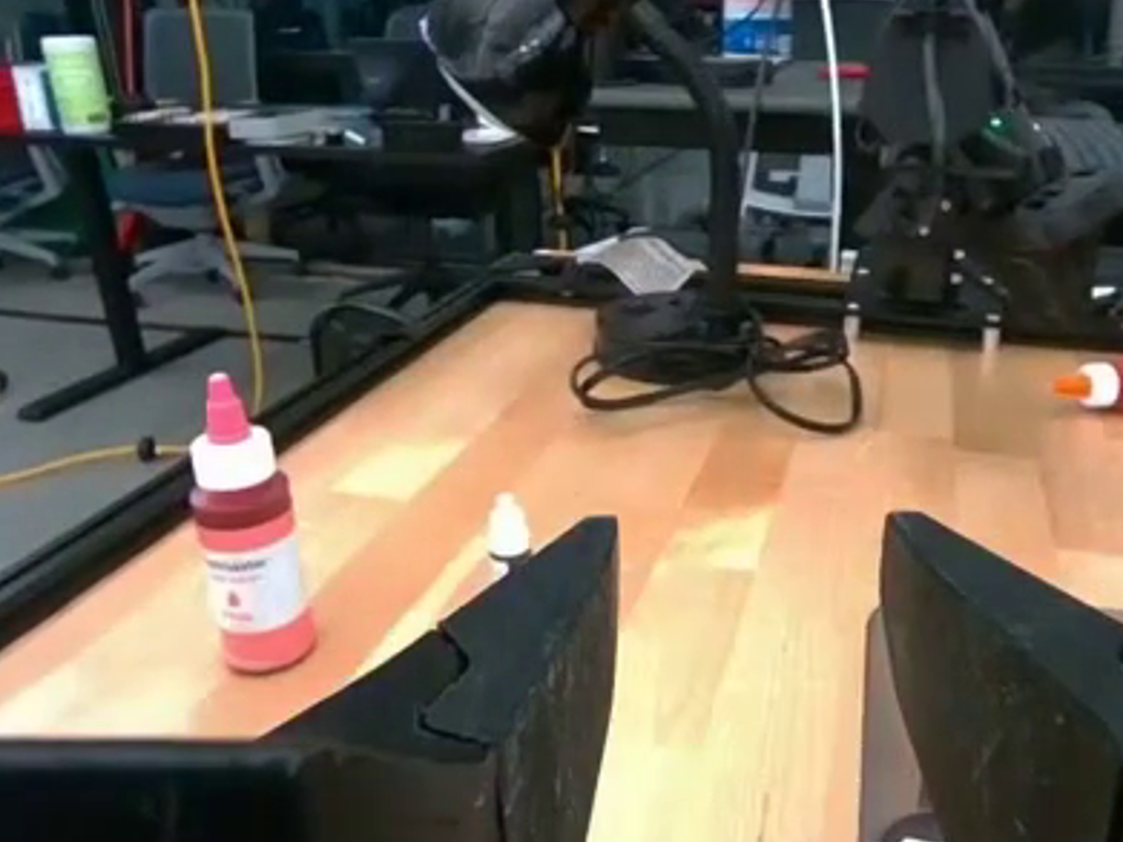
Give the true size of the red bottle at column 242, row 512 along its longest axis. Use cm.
~11.9 cm
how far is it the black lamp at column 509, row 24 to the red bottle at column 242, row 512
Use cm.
~39.8 cm
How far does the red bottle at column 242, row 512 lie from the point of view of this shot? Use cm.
~34.0 cm
